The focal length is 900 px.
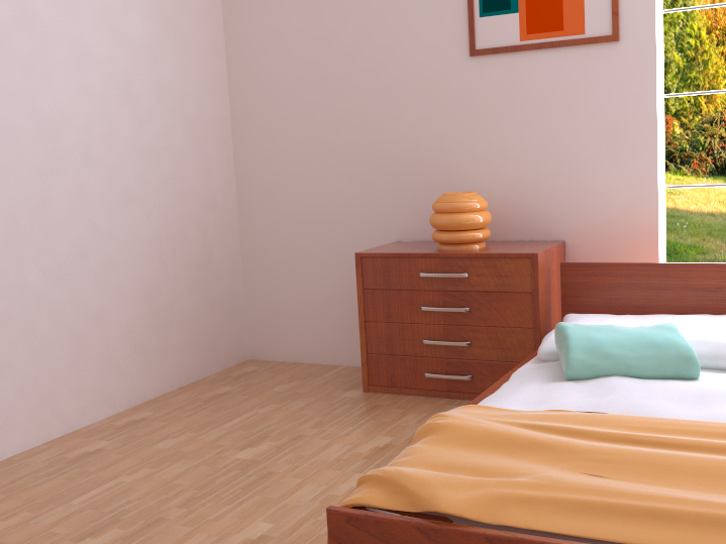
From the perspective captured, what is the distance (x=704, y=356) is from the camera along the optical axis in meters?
2.88

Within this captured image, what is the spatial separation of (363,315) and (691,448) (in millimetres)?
2003

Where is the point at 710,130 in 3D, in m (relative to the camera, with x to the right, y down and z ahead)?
(2.11, -0.86, 5.43)

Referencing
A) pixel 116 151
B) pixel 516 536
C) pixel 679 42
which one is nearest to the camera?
pixel 516 536

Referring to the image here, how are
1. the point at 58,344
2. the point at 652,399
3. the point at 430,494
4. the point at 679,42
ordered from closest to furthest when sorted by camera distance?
the point at 430,494 < the point at 652,399 < the point at 58,344 < the point at 679,42

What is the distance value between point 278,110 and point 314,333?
113cm

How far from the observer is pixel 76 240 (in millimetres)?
3628

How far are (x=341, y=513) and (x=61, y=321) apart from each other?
6.68 feet

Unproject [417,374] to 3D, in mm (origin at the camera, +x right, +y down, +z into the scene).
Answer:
(233, 440, 3827)

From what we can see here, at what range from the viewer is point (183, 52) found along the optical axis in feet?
13.8

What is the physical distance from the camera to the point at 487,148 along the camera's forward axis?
3960 mm

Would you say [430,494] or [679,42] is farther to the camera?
[679,42]

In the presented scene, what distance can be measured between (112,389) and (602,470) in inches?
95.9

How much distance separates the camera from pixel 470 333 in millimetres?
3688

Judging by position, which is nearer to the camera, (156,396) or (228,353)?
(156,396)

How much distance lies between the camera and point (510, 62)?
386 centimetres

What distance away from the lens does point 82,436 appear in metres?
3.55

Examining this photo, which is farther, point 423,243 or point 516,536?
point 423,243

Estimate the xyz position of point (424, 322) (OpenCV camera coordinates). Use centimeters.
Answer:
(26, 21, 378)

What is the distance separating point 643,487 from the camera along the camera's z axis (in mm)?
1863

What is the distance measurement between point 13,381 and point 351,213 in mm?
1723

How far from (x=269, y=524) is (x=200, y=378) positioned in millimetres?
1848

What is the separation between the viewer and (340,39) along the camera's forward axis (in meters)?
4.21
